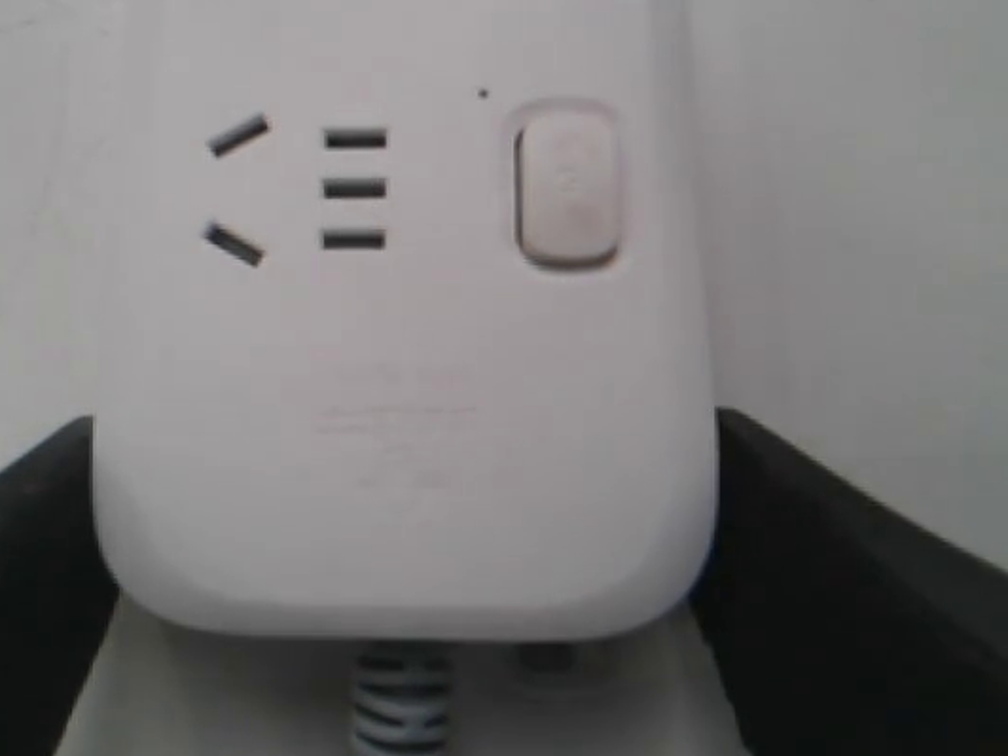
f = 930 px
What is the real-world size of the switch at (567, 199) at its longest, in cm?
1.9 centimetres.
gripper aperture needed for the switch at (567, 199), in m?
0.012 metres.
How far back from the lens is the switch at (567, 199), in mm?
109 millimetres.
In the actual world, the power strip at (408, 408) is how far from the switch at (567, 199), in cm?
3.1 centimetres.
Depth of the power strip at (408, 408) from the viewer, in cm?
10.5 centimetres.
